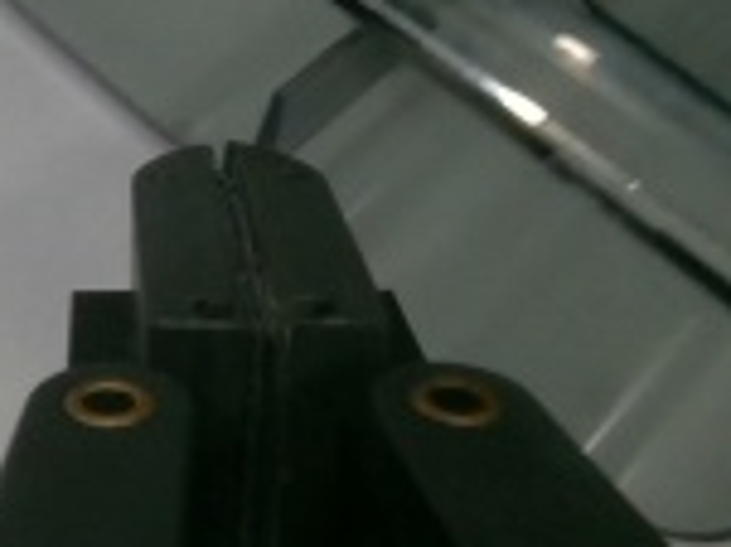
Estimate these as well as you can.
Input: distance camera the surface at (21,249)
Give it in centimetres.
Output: 12.3 centimetres
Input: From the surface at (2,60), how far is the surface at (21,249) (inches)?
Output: 1.1 inches
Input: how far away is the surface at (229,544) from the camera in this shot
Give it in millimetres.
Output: 79 millimetres
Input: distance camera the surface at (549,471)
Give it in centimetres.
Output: 6.8 centimetres
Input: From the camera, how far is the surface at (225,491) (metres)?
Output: 0.078 metres
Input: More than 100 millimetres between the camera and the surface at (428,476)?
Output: no
